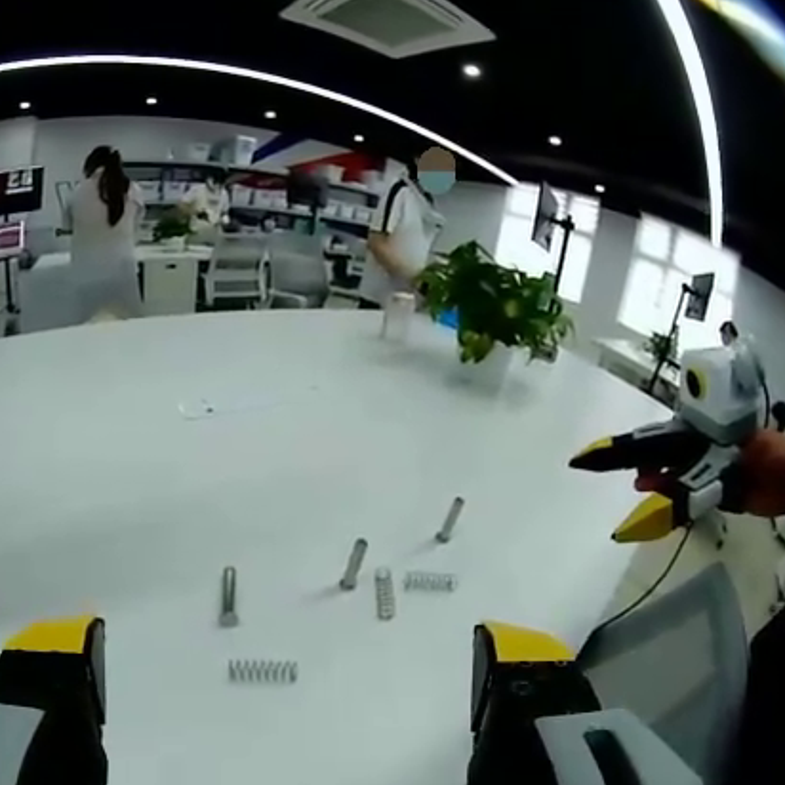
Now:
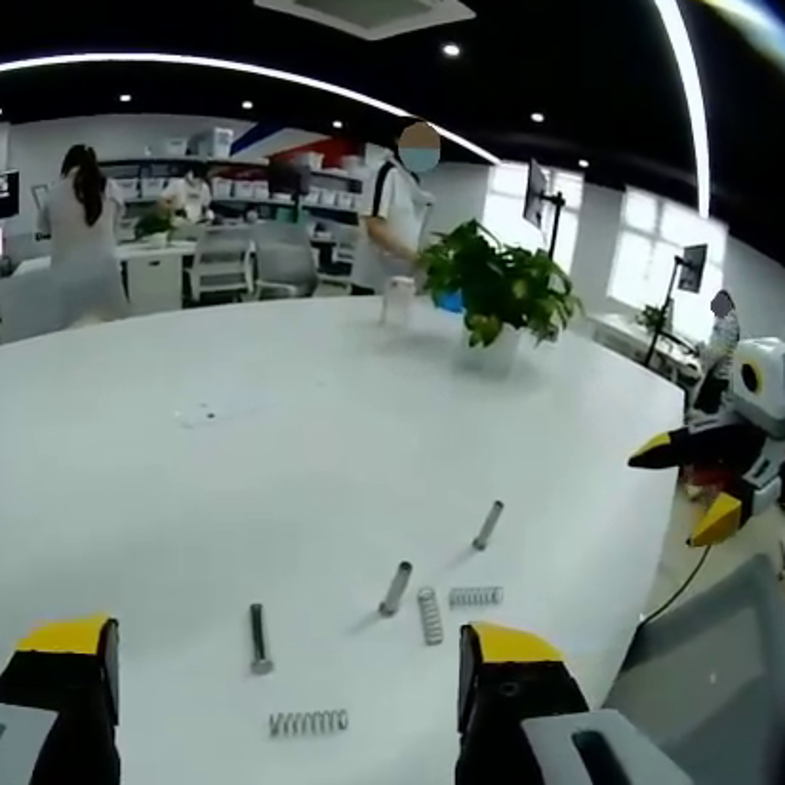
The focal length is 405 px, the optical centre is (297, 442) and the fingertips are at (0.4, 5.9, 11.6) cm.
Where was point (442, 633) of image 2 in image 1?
[394, 609]
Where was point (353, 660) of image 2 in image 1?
[312, 623]
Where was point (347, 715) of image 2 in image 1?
[298, 668]
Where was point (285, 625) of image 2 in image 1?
[254, 588]
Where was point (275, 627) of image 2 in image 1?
[244, 589]
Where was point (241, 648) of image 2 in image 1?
[211, 604]
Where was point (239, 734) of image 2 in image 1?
[202, 678]
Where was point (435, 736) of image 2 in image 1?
[379, 698]
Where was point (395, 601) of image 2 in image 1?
[353, 576]
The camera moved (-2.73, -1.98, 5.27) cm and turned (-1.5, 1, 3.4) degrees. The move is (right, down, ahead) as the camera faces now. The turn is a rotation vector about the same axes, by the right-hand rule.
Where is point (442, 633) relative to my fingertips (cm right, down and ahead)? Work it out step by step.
Match in image 1: (394, 609)
Lens distortion: too large to triangulate
Depth by eye ≈ 29.8 cm
Right of the camera ≈ 12.3 cm
Down from the camera ≈ 16.1 cm
From the fingertips = (right, down, depth) − fingertips = (12.3, 16.1, 29.8) − (0.4, 5.9, 11.6) = (11.9, 10.2, 18.2) cm
Between the fingers? no
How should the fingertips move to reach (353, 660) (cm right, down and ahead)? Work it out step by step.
Match in image 1: (312, 623)
Lens distortion: too large to triangulate
Depth by eye ≈ 27.7 cm
Right of the camera ≈ 4.3 cm
Down from the camera ≈ 16.7 cm
From the fingertips = (right, down, depth) − fingertips = (4.3, 16.7, 27.7) − (0.4, 5.9, 11.6) = (3.9, 10.8, 16.1) cm
Between the fingers? no
